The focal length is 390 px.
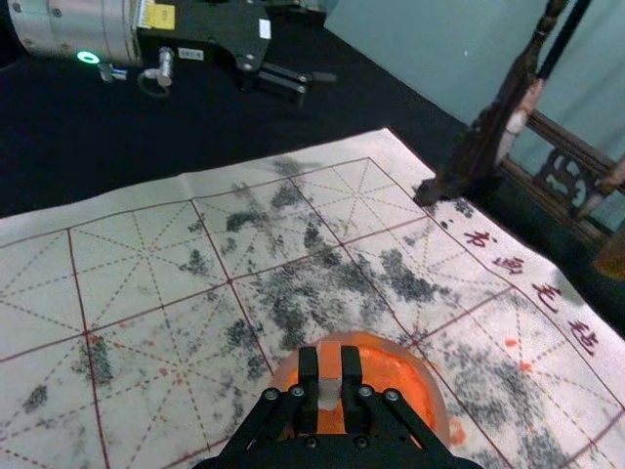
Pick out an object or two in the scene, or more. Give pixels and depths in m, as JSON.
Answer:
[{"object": "small orange-and-white block", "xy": [330, 362], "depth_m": 0.156}]

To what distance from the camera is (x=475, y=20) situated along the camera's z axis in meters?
0.440

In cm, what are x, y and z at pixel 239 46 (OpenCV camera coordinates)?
(-5.2, -13.8, 28.1)

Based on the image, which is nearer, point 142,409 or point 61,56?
point 142,409

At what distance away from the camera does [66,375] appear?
227mm

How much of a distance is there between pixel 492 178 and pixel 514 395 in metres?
0.210

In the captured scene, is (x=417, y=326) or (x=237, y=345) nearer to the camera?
(x=237, y=345)

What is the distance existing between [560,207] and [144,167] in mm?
359

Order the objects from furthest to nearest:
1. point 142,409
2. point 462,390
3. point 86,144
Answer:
point 86,144 > point 462,390 > point 142,409

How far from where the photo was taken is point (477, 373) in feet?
0.825

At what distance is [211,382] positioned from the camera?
0.233 metres

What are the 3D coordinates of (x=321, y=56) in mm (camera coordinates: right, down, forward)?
(17, -274, 588)

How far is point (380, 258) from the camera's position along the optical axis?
0.315 metres

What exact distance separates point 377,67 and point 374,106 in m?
0.125

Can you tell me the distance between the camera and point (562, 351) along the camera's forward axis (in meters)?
0.262

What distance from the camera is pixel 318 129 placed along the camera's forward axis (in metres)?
0.442

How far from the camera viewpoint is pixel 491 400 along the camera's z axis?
239 millimetres

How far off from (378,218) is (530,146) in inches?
7.39
